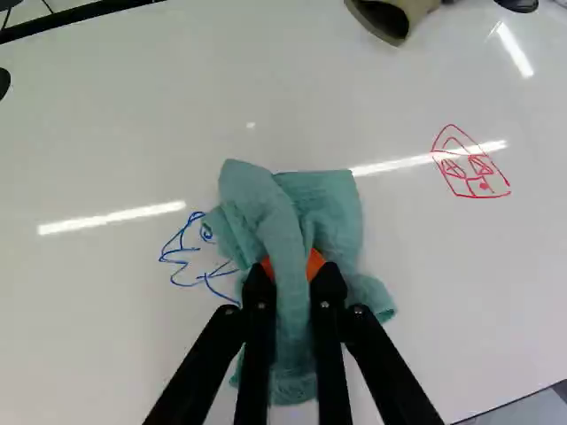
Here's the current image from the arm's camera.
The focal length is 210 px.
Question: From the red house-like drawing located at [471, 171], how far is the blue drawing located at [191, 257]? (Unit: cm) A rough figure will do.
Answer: That's roughly 32 centimetres.

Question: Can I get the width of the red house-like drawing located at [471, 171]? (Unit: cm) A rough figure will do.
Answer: About 9 centimetres across.

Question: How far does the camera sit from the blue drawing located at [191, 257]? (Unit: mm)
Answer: It's about 216 millimetres away.

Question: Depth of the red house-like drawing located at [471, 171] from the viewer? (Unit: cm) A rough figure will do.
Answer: About 24 centimetres.

